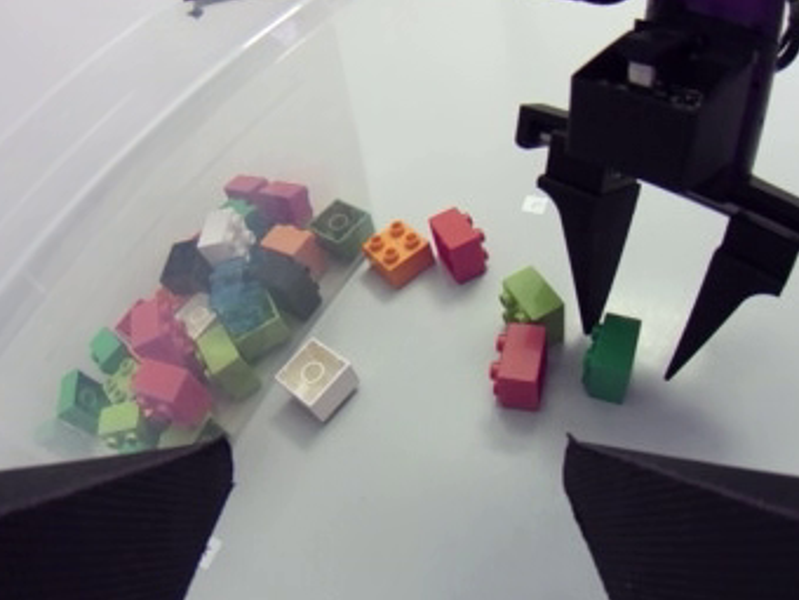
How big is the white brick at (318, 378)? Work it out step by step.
True span ≈ 3.9 cm
Opposite edges: (294, 356), (345, 402)
Span in the image = √((345 − 294)² + (402 − 356)²) = 69 px
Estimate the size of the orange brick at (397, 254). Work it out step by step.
True span ≈ 3.7 cm
Opposite edges: (374, 272), (423, 235)
Span in the image = √((423 − 374)² + (272 − 235)²) = 61 px
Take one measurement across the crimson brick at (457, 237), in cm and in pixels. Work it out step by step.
True span ≈ 4.3 cm
Opposite edges: (450, 210), (470, 281)
Span in the image = √((470 − 450)² + (281 − 210)²) = 74 px
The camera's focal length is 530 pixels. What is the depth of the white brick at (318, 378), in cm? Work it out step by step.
Depth = focal length × true span ÷ span in the image = 530 × 3.9 ÷ 69 = 30.0 cm
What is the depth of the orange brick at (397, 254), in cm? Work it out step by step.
Depth = focal length × true span ÷ span in the image = 530 × 3.7 ÷ 61 = 32.1 cm
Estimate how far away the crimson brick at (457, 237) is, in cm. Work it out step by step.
Depth = focal length × true span ÷ span in the image = 530 × 4.3 ÷ 74 = 30.8 cm
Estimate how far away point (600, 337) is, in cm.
24.0
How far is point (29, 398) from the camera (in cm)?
16.5
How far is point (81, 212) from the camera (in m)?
0.156
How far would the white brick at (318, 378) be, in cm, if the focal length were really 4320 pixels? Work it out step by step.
Depth = focal length × true span ÷ span in the image = 4320 × 3.9 ÷ 69 = 244.2 cm
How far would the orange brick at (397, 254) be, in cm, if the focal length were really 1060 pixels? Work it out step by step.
Depth = focal length × true span ÷ span in the image = 1060 × 3.7 ÷ 61 = 64.3 cm
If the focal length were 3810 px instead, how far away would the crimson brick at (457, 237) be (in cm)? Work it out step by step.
Depth = focal length × true span ÷ span in the image = 3810 × 4.3 ÷ 74 = 221.4 cm
